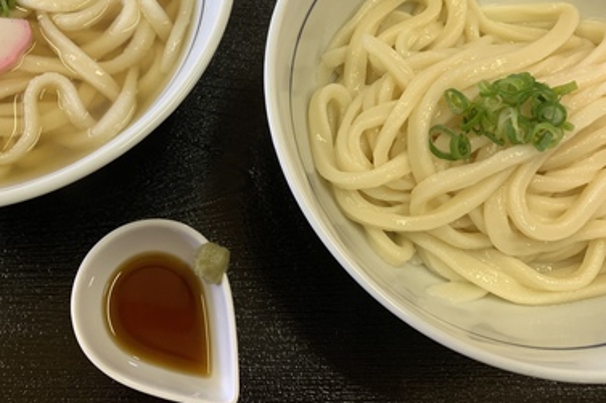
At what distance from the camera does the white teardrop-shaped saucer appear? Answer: 41.0 cm
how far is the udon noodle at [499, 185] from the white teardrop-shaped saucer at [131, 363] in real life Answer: 17.1 cm
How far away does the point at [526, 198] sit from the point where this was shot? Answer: 43.5 cm
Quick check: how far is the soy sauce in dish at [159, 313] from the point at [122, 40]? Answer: 12.3 cm
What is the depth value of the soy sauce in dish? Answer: 42.5 cm
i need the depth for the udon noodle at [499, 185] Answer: 43.1 cm
